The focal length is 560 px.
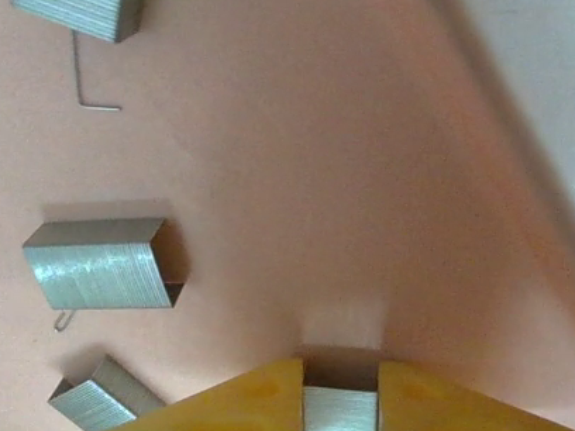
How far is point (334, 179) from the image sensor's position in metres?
0.07

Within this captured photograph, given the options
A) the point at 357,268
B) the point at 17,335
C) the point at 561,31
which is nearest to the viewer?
the point at 561,31

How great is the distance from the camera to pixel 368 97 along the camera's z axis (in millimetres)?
67

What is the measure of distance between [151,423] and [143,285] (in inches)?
0.79

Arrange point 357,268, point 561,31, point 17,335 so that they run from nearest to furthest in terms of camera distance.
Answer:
point 561,31
point 357,268
point 17,335

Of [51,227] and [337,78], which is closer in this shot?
[337,78]

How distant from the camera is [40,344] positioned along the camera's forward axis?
0.10 metres

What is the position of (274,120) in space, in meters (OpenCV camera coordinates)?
(-0.002, -0.012, 0.072)

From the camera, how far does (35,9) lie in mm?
64

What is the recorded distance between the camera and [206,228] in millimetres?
83

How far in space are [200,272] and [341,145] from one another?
0.03m

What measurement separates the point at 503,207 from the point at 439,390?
0.091 ft

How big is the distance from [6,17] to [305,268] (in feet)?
0.17

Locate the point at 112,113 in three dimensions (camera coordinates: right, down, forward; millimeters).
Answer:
(-23, -14, 76)

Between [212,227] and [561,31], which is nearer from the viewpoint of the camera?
[561,31]

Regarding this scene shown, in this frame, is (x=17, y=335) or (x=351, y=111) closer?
(x=351, y=111)

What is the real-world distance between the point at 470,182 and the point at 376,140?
14mm

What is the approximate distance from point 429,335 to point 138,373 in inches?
2.08

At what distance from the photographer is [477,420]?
0.230ft

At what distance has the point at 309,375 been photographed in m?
0.10

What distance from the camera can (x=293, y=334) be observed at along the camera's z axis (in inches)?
3.60

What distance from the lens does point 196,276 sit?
89mm

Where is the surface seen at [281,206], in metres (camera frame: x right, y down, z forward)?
(-0.001, -0.001, 0.078)
